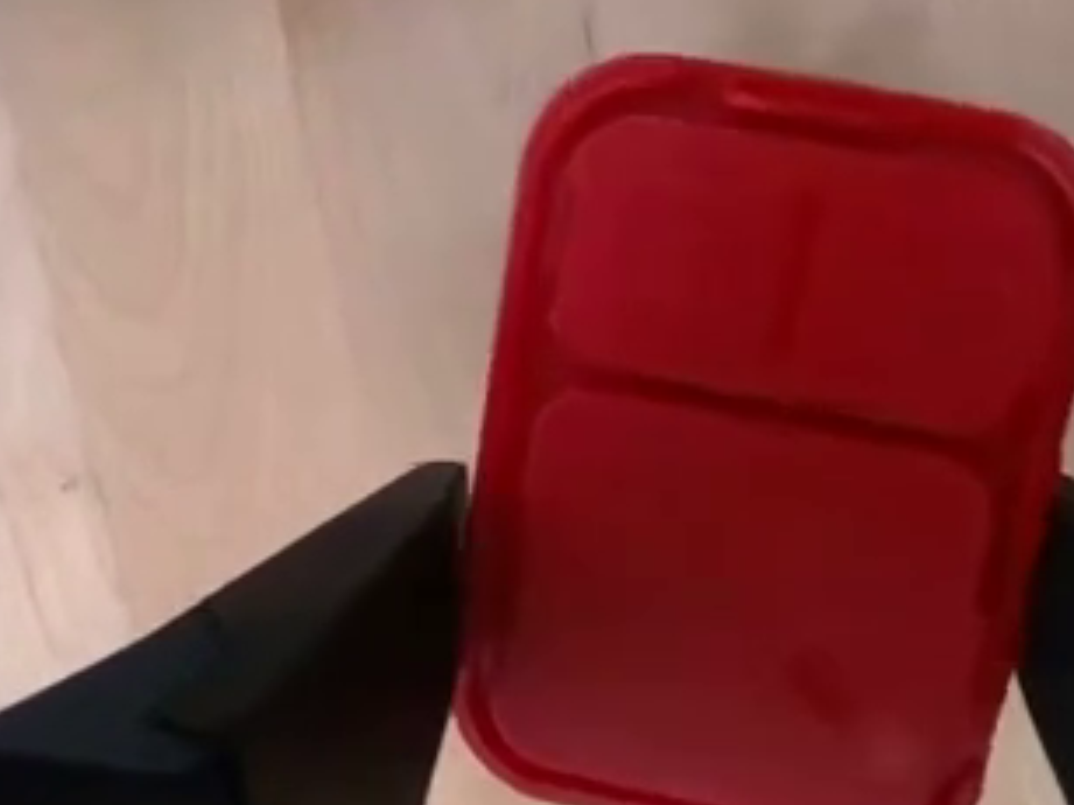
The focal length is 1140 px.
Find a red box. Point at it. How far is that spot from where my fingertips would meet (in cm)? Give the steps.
Where the fingertips would meet: at (739, 521), depth ≈ 11.0 cm
Red box: at (774, 453), depth ≈ 9.0 cm
Ahead = object depth − fingertip depth = 9.0 − 11.0 = -2.0 cm
Right of the fingertips ≈ 0.1 cm
Down from the fingertips ≈ -0.9 cm
Total distance = √(ahead² + right² + down²) = √((-2.0)² + 0.1² + (-0.9)²) = 2.2 cm
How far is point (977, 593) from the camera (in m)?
0.091
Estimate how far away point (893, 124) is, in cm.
8.7
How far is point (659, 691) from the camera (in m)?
0.095
